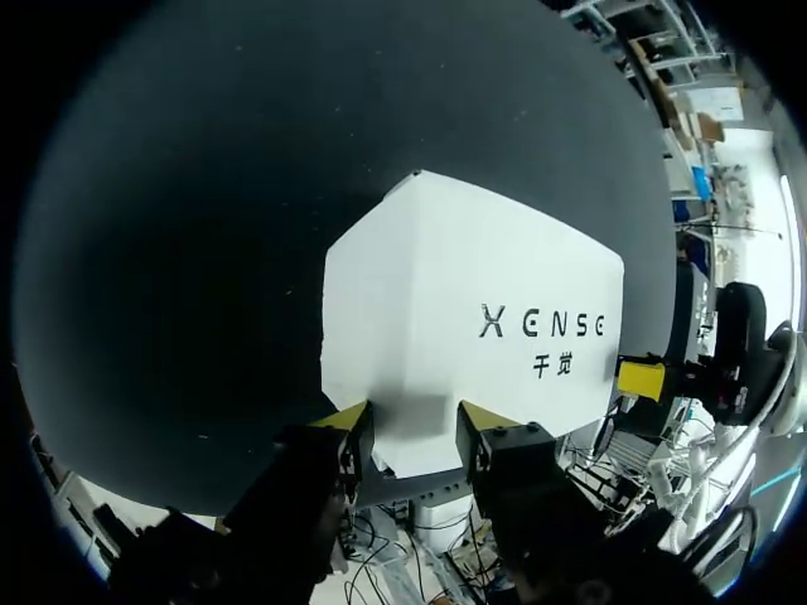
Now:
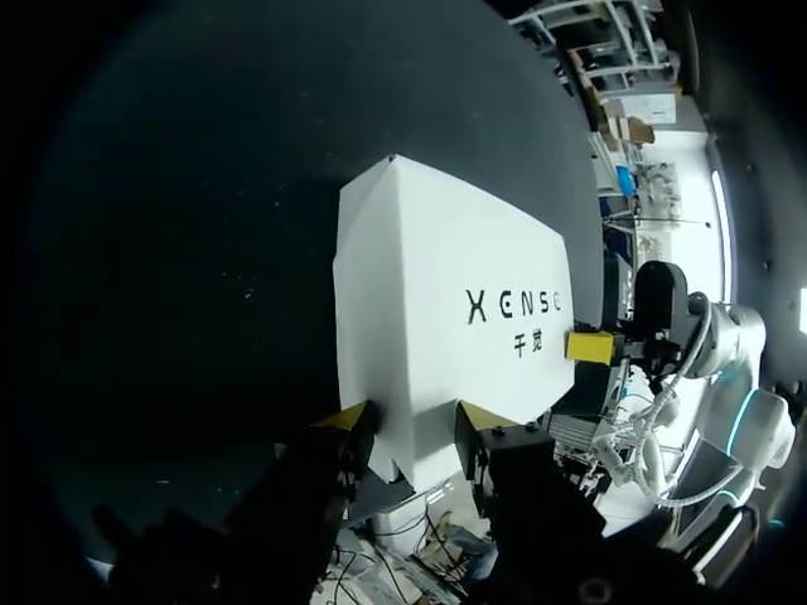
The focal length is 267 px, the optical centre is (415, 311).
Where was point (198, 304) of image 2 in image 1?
[245, 302]
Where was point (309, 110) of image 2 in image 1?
[339, 130]
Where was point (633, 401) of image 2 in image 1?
[695, 426]
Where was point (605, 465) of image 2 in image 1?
[655, 492]
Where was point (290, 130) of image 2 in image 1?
[322, 151]
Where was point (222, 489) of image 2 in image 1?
[251, 452]
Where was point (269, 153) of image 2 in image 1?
[303, 174]
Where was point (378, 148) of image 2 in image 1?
[410, 160]
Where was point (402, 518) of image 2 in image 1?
[445, 515]
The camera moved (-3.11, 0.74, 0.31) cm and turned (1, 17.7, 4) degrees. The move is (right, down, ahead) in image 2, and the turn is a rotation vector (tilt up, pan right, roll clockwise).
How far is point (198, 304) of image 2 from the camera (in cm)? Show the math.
Same point in image 1: (245, 302)
Lens distortion: too large to triangulate
Depth by eye ~ 8.3 cm
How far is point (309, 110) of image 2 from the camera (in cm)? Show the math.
Same point in image 1: (339, 130)
Lens distortion: too large to triangulate
Depth by eye ~ 10.1 cm
